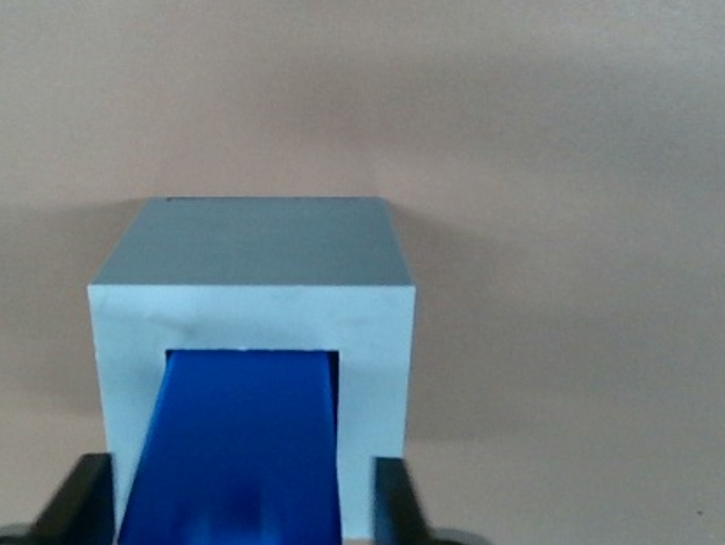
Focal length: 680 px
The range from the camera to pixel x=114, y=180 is ten inches.
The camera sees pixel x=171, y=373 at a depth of seven inches.
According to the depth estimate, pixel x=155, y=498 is six inches from the camera.
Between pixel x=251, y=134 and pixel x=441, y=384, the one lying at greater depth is pixel x=441, y=384.
